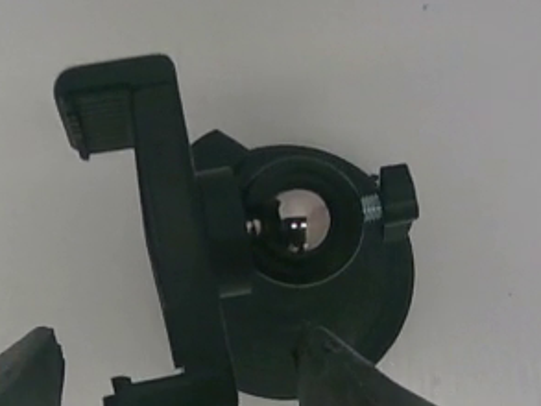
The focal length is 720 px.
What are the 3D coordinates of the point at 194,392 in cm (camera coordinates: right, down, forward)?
(-1.5, 3.7, 13.6)

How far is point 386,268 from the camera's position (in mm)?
325

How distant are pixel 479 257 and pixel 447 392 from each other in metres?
0.062

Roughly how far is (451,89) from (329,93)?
0.184 feet

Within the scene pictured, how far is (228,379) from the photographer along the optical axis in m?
0.137

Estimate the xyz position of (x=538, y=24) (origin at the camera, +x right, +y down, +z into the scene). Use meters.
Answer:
(0.123, -0.082, 0.358)

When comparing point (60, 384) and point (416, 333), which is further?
point (416, 333)

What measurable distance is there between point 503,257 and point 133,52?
0.200 meters

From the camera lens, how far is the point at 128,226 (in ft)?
1.120

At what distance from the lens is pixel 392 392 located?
106 millimetres

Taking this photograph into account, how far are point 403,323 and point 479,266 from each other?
0.146 feet

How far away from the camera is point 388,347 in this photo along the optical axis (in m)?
0.323

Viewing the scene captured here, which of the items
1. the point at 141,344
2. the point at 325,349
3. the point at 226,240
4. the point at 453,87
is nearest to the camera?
the point at 325,349

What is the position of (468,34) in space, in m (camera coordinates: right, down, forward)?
(0.091, -0.078, 0.357)

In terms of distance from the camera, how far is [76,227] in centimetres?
34.1

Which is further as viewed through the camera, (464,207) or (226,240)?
(464,207)

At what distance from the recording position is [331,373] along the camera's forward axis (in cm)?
11.6

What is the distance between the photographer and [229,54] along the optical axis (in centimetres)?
35.6

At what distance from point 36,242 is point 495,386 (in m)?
0.223

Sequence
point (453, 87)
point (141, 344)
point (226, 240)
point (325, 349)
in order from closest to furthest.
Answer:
point (325, 349) < point (226, 240) < point (141, 344) < point (453, 87)

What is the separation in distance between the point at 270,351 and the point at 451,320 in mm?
83

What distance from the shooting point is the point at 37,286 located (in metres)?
0.336
